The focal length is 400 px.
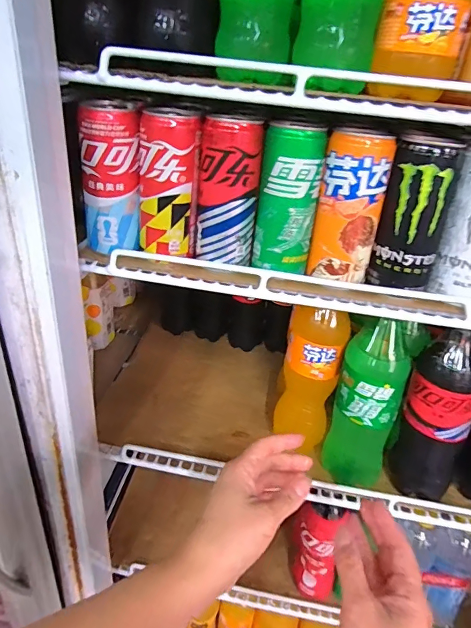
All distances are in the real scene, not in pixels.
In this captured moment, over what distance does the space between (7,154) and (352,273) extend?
0.988ft

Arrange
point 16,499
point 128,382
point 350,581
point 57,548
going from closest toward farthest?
point 350,581
point 16,499
point 57,548
point 128,382

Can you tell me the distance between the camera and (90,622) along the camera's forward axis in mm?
303

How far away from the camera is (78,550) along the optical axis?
57.5 centimetres

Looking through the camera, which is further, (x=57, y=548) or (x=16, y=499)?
(x=57, y=548)

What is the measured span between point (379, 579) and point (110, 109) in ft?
1.546

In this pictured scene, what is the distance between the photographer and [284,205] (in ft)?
1.163

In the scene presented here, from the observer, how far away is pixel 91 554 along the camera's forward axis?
0.587 meters

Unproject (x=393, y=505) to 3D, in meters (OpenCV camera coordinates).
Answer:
(0.191, 0.223, 0.528)

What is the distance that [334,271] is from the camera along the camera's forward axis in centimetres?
37.6

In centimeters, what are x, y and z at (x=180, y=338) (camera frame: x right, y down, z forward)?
(-10.0, 3.8, 75.6)

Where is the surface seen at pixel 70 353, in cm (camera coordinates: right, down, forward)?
(-16.2, 3.5, 40.7)

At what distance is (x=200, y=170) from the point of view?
1.171 ft

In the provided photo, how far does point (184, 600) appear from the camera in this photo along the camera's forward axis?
12.57 inches

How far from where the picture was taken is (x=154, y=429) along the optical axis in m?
0.602

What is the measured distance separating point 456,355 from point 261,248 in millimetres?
243

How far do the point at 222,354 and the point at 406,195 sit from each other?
46.7 centimetres

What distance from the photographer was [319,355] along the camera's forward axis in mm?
494

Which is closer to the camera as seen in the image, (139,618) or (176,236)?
(139,618)

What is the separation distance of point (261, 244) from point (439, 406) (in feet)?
0.879

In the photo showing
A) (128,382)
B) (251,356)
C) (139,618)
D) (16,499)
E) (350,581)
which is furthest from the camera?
(251,356)

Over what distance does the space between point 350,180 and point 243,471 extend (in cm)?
26.9

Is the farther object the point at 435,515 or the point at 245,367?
the point at 245,367
